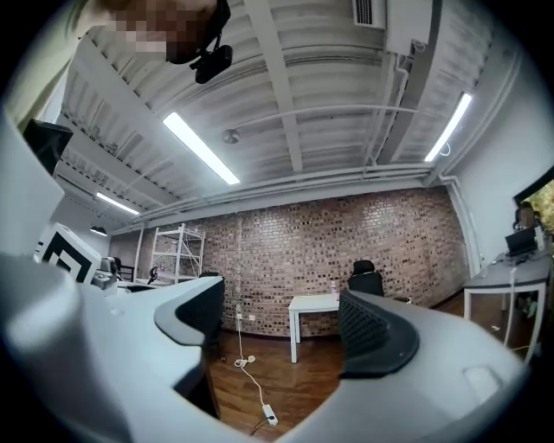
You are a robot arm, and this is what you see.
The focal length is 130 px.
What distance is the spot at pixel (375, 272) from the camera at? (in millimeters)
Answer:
1418 mm
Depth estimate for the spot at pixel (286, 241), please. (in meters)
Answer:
2.14 m
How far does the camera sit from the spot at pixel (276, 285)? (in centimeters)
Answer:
192 cm
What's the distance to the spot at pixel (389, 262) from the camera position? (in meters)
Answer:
1.63 m
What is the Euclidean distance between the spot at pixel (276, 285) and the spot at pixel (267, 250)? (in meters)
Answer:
0.59 m
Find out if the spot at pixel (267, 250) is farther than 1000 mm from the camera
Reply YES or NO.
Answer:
YES
